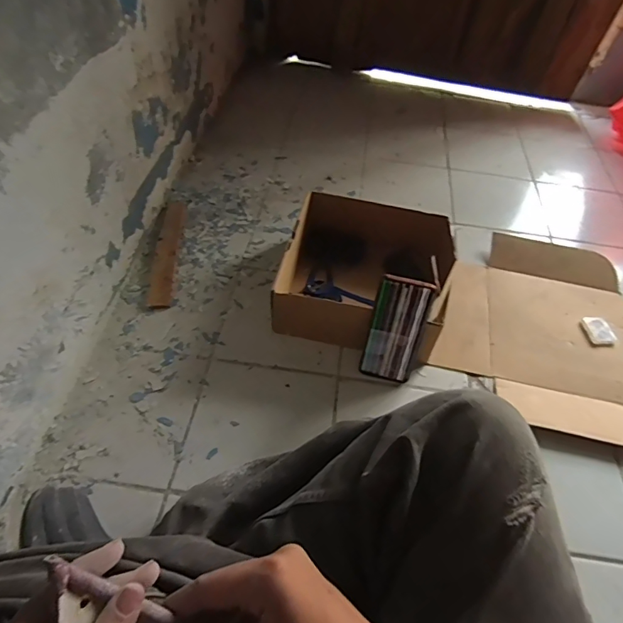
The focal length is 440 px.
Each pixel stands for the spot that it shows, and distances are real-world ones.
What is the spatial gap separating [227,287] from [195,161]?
1.306ft

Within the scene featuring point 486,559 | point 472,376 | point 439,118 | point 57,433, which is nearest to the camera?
point 486,559

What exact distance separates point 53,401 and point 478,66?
138.1 cm

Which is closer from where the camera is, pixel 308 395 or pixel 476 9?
pixel 308 395

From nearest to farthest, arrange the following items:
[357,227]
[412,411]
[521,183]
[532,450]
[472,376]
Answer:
[532,450], [412,411], [472,376], [357,227], [521,183]

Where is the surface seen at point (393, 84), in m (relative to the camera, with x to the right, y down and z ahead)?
(0.241, -0.669, 1.305)

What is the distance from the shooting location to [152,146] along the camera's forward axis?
2.682 feet

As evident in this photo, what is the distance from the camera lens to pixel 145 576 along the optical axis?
22.6cm

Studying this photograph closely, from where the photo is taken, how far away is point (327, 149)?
1.075 metres

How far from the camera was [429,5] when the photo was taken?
3.931 ft

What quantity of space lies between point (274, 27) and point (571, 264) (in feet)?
3.450

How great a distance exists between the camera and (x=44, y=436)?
607 millimetres

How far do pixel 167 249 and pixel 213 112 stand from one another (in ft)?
1.511

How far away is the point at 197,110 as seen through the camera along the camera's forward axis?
1012 millimetres

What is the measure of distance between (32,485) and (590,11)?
1.596 metres

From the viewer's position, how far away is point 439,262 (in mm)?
807

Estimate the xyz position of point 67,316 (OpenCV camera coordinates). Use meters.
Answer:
(-0.349, 0.007, 0.633)

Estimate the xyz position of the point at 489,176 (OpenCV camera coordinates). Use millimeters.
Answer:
(425, -323, 1057)

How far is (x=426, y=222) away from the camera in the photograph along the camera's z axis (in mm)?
789

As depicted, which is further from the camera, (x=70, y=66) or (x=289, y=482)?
(x=70, y=66)

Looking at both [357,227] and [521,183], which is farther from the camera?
[521,183]

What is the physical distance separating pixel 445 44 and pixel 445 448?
49.65 inches

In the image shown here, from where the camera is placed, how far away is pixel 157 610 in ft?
0.746
